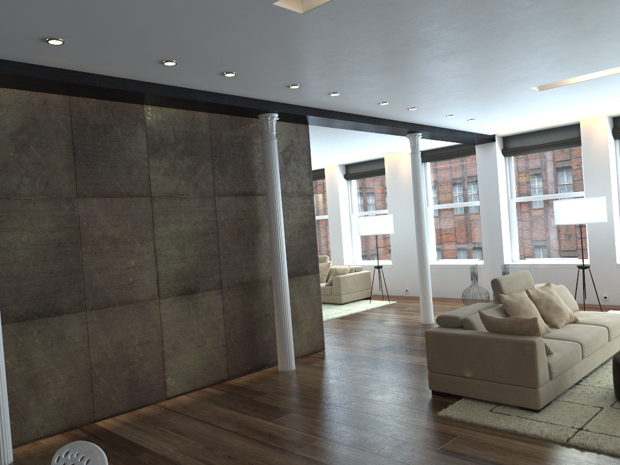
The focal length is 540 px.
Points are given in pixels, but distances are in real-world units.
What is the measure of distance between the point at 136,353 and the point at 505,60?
4.39 metres

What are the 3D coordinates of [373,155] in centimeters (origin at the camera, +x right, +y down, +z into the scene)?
(132, -161, 1118)

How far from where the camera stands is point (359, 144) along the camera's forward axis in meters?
9.52

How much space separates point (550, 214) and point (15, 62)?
27.7 ft

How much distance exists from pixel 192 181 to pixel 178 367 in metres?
1.90

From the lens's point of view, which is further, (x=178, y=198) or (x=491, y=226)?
(x=491, y=226)

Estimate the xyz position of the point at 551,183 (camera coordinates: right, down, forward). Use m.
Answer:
(4.24, -0.85, 9.41)

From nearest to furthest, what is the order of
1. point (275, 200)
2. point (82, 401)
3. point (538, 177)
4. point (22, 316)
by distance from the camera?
point (22, 316) → point (82, 401) → point (275, 200) → point (538, 177)

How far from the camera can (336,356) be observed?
6.55 meters

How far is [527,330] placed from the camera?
4.30 metres

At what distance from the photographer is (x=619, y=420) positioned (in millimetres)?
3923

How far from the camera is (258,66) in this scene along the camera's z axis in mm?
4606

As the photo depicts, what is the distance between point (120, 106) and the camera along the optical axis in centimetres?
507

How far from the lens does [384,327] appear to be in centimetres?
814

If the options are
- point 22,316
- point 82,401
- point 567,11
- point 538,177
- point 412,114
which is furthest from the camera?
point 538,177

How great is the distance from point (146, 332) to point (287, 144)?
2.81 m

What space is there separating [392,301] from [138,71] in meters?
7.29

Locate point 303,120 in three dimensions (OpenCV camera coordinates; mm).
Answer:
(-84, -1360, 6504)

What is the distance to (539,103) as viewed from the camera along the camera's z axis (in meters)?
7.08

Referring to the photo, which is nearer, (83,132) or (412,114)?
(83,132)

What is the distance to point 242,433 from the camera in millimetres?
4266

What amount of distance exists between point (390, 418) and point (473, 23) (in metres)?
3.12

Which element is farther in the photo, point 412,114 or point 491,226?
point 491,226
